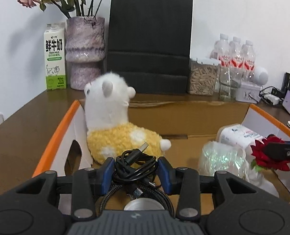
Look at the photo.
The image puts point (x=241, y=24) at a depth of 58 centimetres.
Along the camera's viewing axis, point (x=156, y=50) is 52 centimetres out.
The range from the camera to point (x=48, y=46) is 50 centimetres.
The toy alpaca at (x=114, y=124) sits 22 centimetres from the camera.
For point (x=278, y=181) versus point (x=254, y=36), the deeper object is point (x=254, y=36).
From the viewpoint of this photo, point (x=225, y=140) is 26 centimetres away.
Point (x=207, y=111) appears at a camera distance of 31 centimetres.
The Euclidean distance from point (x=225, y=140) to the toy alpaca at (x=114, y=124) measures 17 centimetres.
